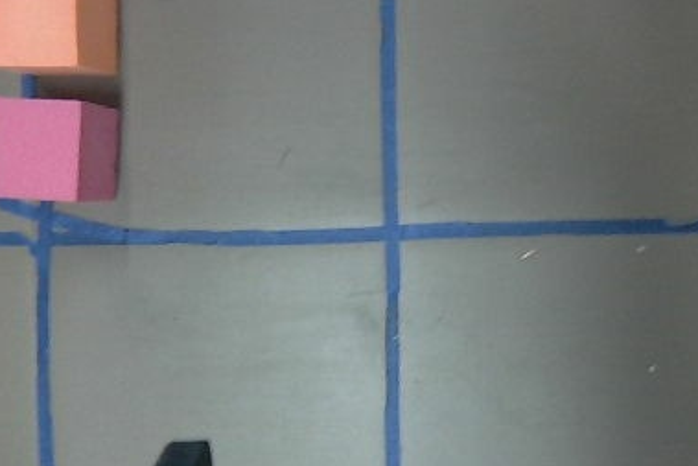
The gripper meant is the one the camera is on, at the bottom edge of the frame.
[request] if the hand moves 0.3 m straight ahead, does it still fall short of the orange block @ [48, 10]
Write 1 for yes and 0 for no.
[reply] 1
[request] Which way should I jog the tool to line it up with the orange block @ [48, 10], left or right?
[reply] Left.
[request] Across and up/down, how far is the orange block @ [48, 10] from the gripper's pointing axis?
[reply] Left 0.230 m, up 0.102 m.
